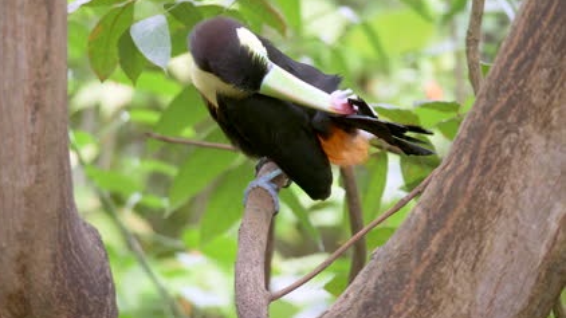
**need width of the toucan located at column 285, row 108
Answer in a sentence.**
The toucan located at column 285, row 108 measures 0.5 feet across.

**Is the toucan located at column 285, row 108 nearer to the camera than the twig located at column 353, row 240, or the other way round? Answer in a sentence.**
Of the twig located at column 353, row 240 and the toucan located at column 285, row 108, the lower depth value goes to the twig.

